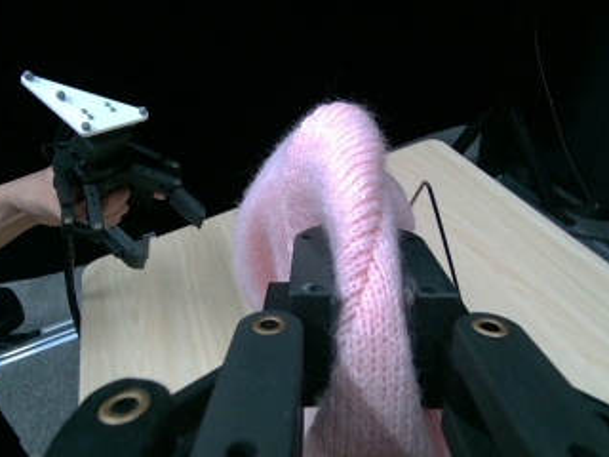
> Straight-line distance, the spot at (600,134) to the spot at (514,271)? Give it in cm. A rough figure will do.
roughly 111 cm
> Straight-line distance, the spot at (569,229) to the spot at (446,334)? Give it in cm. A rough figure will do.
roughly 162 cm
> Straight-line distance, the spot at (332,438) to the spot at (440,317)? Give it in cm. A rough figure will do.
roughly 3 cm
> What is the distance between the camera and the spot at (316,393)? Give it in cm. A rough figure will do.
roughly 8 cm
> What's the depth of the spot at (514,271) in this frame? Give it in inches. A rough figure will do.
roughly 19 in
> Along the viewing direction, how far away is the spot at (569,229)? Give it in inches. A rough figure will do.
roughly 56 in
